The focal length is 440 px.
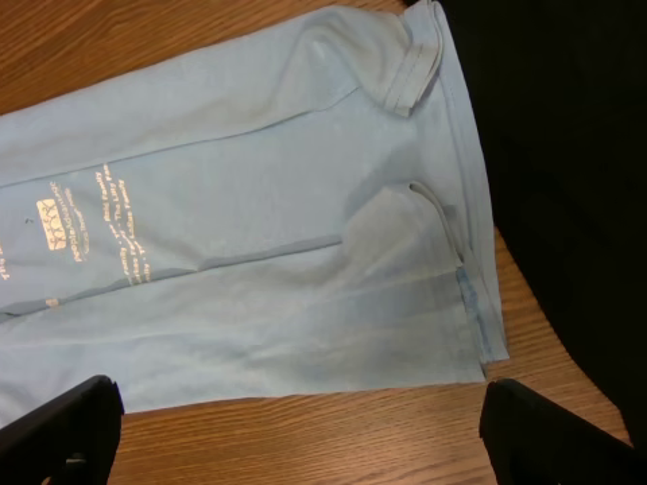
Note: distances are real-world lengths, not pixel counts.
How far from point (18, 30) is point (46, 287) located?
0.201 meters

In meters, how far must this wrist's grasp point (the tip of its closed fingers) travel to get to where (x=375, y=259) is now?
0.204

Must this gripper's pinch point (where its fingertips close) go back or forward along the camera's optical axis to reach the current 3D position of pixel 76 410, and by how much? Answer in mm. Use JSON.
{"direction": "back", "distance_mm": 20}

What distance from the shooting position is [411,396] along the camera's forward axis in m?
0.304

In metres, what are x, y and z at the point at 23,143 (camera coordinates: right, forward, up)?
(-0.237, 0.330, 0.078)

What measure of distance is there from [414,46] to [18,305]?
36.8cm

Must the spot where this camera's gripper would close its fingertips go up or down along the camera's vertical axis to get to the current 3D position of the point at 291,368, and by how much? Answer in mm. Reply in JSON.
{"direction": "down", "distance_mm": 57}

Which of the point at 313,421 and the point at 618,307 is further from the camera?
the point at 313,421

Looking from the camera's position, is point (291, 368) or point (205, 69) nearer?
point (205, 69)

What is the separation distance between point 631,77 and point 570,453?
23.8 centimetres

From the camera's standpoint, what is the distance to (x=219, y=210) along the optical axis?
309 millimetres

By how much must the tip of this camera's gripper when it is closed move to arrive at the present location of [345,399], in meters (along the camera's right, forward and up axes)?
(0.021, 0.218, -0.077)

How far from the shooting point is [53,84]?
0.318m

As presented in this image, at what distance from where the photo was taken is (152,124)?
30.8 cm

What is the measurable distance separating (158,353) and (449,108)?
27.3 centimetres

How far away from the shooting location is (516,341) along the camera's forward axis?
0.286 meters

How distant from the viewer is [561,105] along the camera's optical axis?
0.247m

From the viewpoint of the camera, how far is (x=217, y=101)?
297 mm

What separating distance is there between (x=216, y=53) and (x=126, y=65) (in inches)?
2.77

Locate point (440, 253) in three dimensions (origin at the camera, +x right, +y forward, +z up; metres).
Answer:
(0.074, 0.285, -0.007)

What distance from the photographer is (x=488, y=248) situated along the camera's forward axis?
0.917 feet

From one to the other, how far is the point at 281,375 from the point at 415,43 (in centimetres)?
24.0

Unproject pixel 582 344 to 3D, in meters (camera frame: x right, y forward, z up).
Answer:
(0.158, 0.275, -0.062)

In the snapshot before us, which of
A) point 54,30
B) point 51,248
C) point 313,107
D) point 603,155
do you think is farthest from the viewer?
point 51,248

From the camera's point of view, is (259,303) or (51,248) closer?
(259,303)

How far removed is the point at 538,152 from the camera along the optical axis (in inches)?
10.14

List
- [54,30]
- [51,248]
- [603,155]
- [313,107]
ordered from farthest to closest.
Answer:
[51,248]
[54,30]
[313,107]
[603,155]
